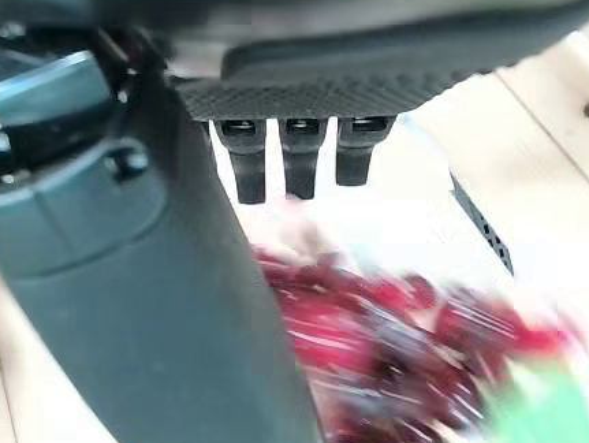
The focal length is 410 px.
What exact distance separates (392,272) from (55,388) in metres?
0.216

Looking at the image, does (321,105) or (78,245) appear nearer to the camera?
(78,245)

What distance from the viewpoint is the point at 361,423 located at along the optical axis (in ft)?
0.540

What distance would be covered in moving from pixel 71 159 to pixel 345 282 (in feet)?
0.506

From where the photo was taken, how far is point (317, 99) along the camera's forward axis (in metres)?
0.081

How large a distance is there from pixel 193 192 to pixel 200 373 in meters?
0.027

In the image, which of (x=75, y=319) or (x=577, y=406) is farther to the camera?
(x=577, y=406)

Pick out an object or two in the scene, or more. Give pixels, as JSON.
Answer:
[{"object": "grapes", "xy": [403, 358]}]

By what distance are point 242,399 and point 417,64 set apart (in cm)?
5.7

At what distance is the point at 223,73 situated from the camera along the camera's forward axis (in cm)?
6.2

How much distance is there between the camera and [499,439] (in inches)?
6.68

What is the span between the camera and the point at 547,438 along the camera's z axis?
17.4 cm

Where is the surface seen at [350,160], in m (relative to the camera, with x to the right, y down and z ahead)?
(0.018, -0.020, 0.141)

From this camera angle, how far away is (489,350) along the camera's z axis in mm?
177

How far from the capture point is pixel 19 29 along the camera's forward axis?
0.148 ft

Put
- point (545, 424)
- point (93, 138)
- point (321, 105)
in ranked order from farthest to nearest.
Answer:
point (545, 424) → point (321, 105) → point (93, 138)

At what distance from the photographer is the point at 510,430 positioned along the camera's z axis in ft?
0.564

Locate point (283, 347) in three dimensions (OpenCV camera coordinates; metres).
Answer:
(-0.002, 0.023, 0.073)
